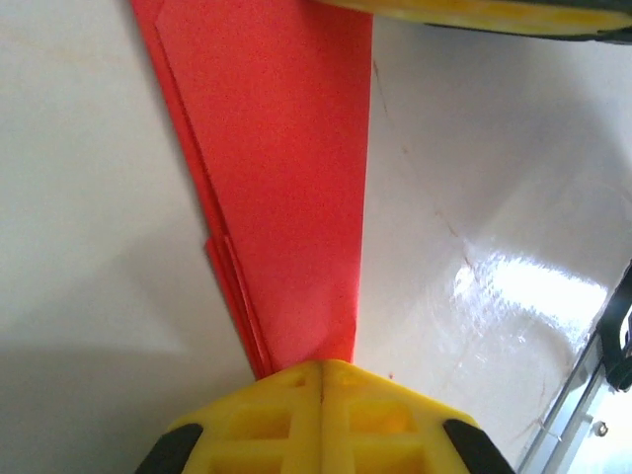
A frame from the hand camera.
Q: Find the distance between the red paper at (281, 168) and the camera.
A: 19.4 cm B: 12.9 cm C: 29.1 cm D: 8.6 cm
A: D
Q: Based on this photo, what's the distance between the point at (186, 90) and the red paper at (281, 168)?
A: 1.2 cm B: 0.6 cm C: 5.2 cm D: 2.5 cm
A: D
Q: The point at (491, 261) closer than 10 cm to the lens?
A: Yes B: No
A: B
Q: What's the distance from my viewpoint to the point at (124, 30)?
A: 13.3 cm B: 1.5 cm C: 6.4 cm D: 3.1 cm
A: C
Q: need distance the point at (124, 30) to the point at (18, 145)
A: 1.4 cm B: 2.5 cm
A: B
